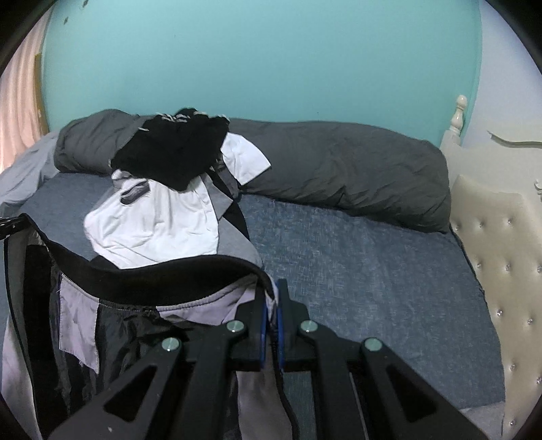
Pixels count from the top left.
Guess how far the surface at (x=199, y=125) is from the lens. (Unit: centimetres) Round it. 55 centimetres, roughly.
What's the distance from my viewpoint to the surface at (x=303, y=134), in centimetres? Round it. Close to 61 centimetres.
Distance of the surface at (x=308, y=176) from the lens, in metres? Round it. I'd say 0.57 metres.
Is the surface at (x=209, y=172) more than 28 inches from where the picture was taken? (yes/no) No.
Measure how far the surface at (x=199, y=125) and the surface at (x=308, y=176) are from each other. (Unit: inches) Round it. Best guess: 14 inches.
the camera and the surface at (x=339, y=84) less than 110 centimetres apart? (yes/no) Yes.
